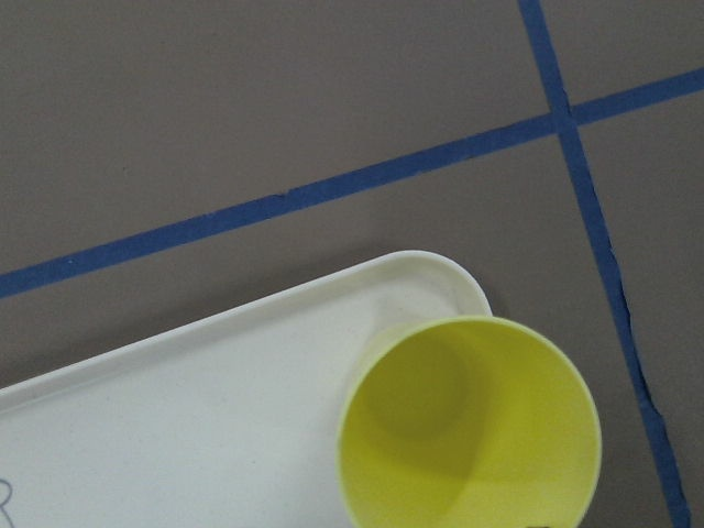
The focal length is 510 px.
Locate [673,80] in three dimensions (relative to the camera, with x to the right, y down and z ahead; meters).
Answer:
(0.151, -0.087, 0.239)

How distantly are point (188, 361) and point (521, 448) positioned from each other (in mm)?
139

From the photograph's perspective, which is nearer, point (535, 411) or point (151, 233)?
point (535, 411)

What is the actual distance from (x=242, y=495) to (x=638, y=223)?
21.7 cm

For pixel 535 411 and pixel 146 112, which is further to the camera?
pixel 146 112

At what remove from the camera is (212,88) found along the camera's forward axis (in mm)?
225

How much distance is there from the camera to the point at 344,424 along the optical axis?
0.145m

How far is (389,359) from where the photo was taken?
0.224 meters

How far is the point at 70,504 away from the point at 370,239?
0.172 metres

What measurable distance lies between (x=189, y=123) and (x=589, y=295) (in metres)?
0.196

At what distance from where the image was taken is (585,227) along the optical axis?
23.6cm

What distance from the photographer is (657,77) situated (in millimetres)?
239

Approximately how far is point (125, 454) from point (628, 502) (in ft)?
0.746

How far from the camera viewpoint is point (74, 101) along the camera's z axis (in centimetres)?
22.1

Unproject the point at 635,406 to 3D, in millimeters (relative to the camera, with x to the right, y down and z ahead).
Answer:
(131, 65, 236)

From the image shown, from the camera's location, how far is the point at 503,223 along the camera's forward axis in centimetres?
23.3

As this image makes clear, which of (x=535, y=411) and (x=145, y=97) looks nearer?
(x=535, y=411)

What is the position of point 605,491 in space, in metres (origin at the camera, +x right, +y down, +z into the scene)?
(0.117, 0.103, 0.235)

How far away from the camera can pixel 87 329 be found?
0.221m

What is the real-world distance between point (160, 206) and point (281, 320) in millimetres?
73

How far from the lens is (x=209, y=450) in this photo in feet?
0.727
